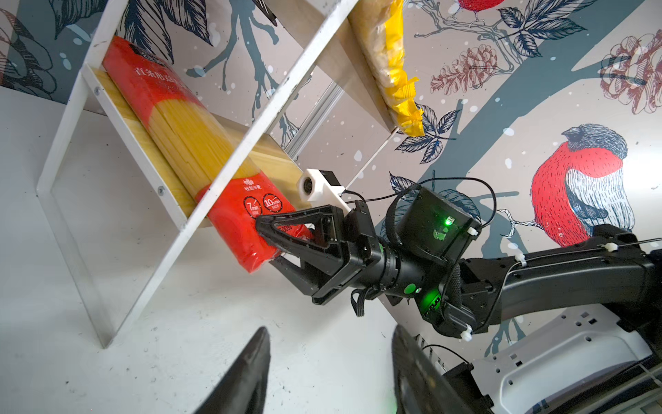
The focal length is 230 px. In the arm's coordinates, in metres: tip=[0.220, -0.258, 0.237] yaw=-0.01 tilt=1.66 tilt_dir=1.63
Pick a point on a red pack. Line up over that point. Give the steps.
Red pack: pixel (179, 121)
Where the gripper would land: below the image
Error right in the image ≈ -0.155 m
Error up in the image ≈ 0.164 m
Image right, in the arm's axes = (cos(yaw), sin(yaw)) = (cos(-0.01), sin(-0.01)) = (1.000, -0.010)
Image up, in the arm's axes = (-sin(yaw), cos(yaw)) = (0.010, 1.000)
Move = error right × image right + error up × image up = -0.155 × (1.000, -0.010) + 0.164 × (0.010, 1.000) = (-0.153, 0.166) m
New position = tip + move = (0.220, -0.258) + (-0.153, 0.166) = (0.067, -0.092) m
Length of the move = √((-0.153)² + 0.166²) = 0.226 m
Lined up to begin with (within 0.02 m)? 0.226 ≥ 0.02, so no
